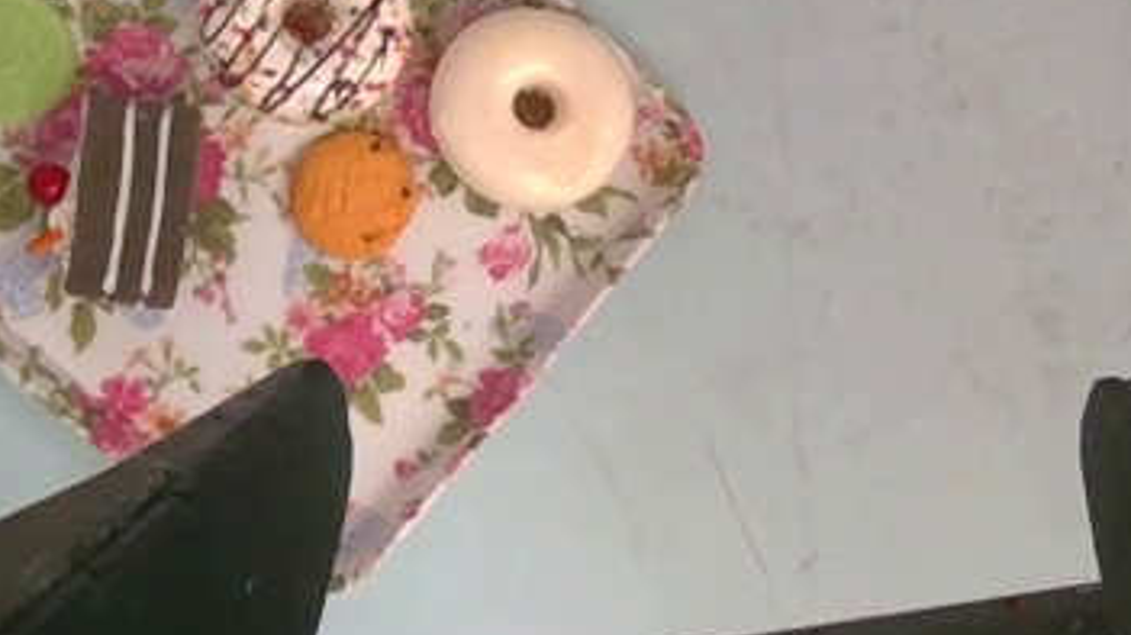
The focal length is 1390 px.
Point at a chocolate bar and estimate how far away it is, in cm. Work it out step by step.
Position in the image: (130, 195)
Edges: (119, 307), (145, 102)
Size in pixels = √((145 - 119)² + (307 - 102)²) = 207 px
True size ≈ 6.4 cm
Depth = focal length · true size / size in pixels = 1390 · 6.4 / 207 = 43.0 cm
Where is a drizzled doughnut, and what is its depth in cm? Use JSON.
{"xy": [307, 14], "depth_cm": 44.6}
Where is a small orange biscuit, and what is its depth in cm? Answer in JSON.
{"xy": [352, 191], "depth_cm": 46.7}
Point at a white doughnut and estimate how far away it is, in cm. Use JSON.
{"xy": [530, 104], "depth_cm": 48.2}
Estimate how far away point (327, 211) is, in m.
0.465
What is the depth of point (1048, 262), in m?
0.558
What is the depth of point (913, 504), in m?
0.533
